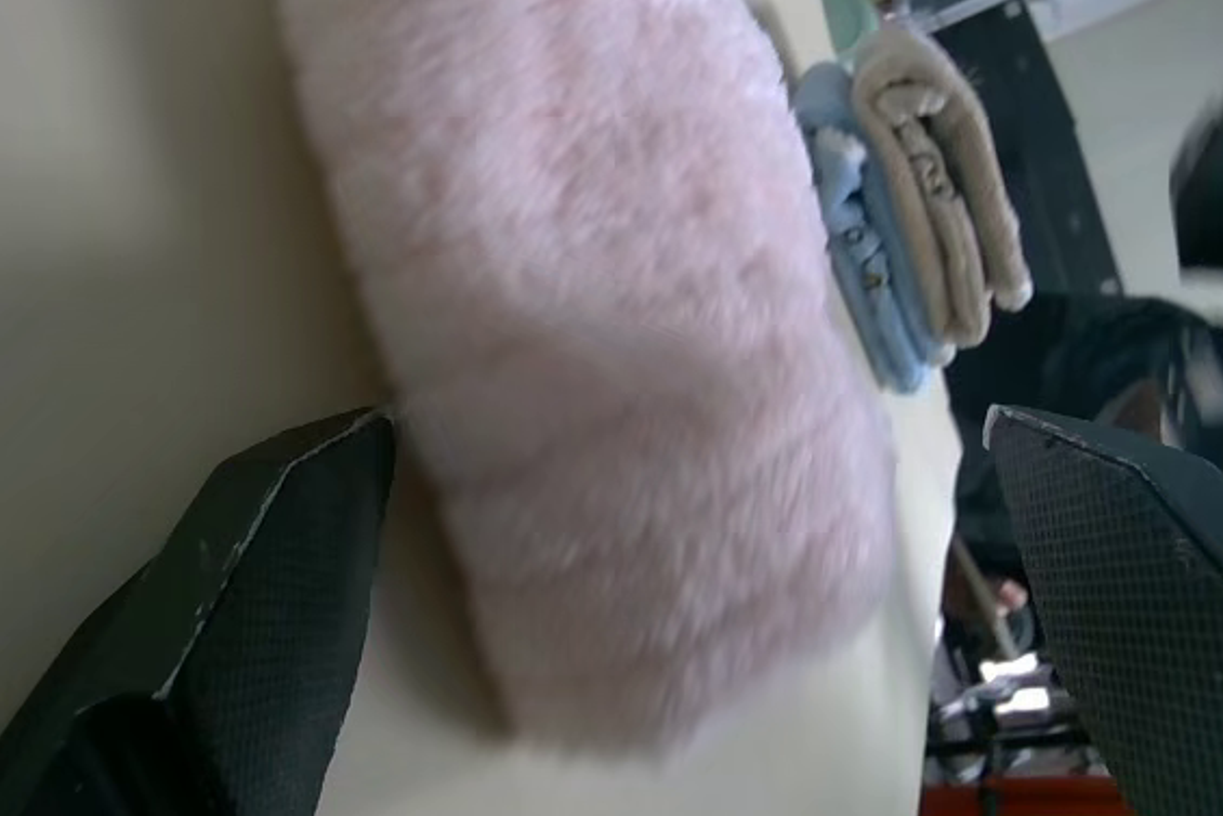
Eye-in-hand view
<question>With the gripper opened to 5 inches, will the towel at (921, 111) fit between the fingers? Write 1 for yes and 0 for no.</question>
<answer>1</answer>
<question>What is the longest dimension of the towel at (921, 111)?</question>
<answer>Roughly 5.7 inches.</answer>
